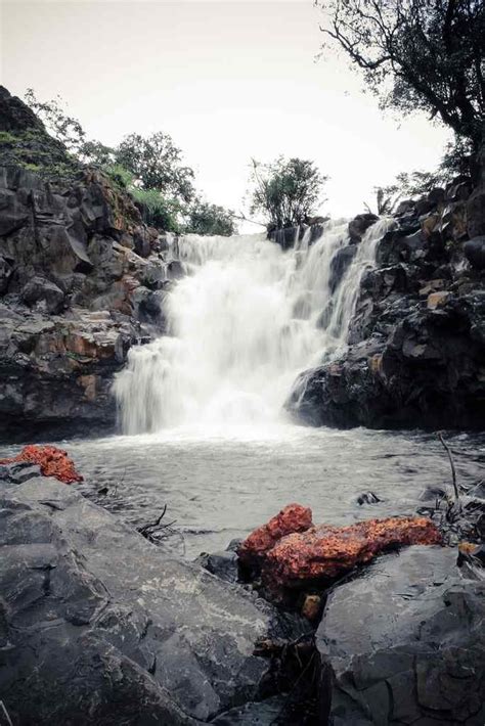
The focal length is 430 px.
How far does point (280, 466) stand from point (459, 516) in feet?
13.3

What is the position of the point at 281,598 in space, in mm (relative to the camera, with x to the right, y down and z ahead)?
(280, 1679, 3082)

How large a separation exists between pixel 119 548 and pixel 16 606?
1143 millimetres

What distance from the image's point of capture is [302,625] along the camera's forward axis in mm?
2861

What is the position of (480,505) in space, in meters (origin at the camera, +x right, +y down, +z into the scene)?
(2.53, 1.52, 4.61)

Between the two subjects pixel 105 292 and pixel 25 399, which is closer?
pixel 25 399

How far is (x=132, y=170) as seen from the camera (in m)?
30.6

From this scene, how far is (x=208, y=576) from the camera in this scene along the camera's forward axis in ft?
10.3

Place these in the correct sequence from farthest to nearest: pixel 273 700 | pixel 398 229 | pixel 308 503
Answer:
1. pixel 398 229
2. pixel 308 503
3. pixel 273 700

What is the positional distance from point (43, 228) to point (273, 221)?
1499cm

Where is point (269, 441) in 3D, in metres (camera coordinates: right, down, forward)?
(0.69, 2.00, 11.05)

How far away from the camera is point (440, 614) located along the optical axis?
2186mm

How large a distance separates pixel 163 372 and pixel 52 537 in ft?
39.0

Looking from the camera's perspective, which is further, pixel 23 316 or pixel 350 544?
pixel 23 316

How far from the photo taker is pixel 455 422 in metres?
11.2

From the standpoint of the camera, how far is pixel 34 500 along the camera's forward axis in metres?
4.21

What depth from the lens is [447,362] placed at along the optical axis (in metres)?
10.6

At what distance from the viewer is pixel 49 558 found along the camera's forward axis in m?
2.59

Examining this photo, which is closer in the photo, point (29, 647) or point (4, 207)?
point (29, 647)

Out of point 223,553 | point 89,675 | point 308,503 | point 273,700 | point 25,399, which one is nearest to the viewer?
point 89,675

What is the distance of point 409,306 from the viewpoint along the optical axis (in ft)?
41.9

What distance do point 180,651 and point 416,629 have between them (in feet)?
4.20

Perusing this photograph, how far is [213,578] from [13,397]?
443 inches
